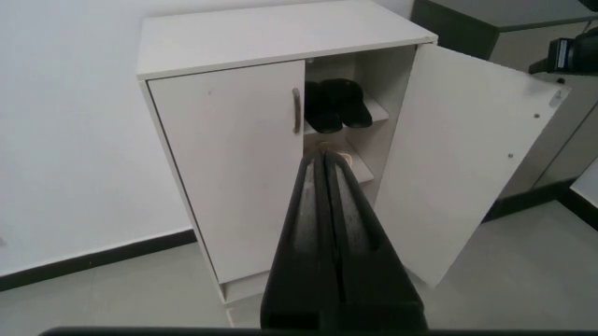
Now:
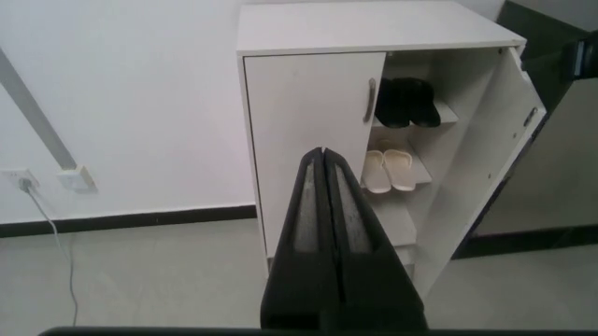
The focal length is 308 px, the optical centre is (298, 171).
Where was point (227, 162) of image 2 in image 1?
[161, 188]
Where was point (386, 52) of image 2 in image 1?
[305, 60]
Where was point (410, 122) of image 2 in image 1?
[343, 125]
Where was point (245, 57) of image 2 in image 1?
[148, 80]
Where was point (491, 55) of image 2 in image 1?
[409, 52]
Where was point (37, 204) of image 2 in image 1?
out of view
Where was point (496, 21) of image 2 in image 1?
[410, 18]
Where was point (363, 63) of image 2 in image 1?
[282, 73]
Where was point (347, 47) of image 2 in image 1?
[261, 58]
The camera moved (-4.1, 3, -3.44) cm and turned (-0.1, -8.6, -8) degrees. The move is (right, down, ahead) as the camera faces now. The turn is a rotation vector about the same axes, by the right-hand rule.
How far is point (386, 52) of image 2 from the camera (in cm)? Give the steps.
Same point in image 1: (305, 60)
Lens distortion: small
Without the rotation = (305, 60) rotated by (0.1, 8.6, 8) degrees = (367, 63)
Disparity in x = 367 - 386 = -19 px
Pixels from centre = 367 - 298 = 69 px
Depth = (focal length * move right - pixels from centre * move ahead) / disparity = (308 * (-4.1) - 69 * (-3.44)) / (-19) = (-1262.8 - (-237.36)) / (-19) = -1025.44 / (-19) = 54.0 cm
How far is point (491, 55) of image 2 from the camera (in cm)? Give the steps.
Same point in image 1: (409, 52)
Lens distortion: small
Without the rotation = (409, 52) rotated by (0.1, 8.6, 8) degrees = (482, 64)
Disparity in x = 482 - 491 = -9 px, too small to triangulate
Estimated depth ≈ 60.5 cm
